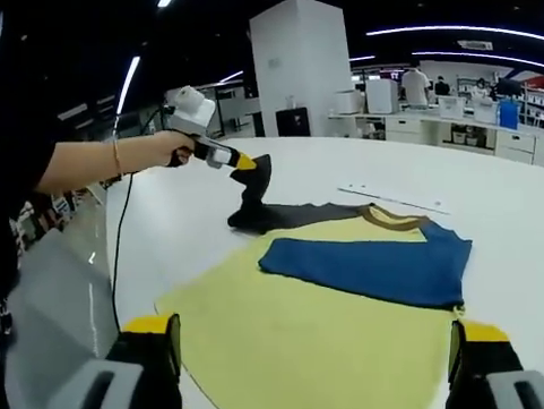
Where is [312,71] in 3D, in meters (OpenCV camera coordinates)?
(0.452, -1.665, 2.633)

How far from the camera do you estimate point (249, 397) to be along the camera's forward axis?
0.18 metres

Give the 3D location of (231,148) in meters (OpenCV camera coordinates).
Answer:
(-0.074, -0.098, 0.414)

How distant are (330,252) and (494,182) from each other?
545 millimetres

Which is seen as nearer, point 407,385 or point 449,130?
point 407,385

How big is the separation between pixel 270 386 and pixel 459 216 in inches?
17.37

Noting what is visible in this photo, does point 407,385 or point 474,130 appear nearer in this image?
point 407,385

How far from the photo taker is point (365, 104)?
2.37 meters

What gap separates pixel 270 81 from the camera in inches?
119.82

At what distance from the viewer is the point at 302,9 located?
7.462 feet

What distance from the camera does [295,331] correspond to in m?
0.24

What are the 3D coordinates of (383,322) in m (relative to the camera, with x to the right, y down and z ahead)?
(0.122, 0.134, 0.223)

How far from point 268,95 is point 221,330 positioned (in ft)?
11.06

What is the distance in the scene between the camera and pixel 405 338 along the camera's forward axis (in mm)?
195

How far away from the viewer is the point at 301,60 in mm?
2560

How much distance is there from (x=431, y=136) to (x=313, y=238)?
2.54 meters

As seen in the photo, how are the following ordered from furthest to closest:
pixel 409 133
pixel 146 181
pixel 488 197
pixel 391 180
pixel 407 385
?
1. pixel 409 133
2. pixel 146 181
3. pixel 391 180
4. pixel 488 197
5. pixel 407 385

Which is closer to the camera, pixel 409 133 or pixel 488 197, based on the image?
pixel 488 197

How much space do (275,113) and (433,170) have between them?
8.650 feet

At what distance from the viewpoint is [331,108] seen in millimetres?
2935

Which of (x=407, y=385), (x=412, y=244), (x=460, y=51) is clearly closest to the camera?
(x=407, y=385)

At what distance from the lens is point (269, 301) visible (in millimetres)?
298

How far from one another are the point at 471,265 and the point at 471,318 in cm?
10.4
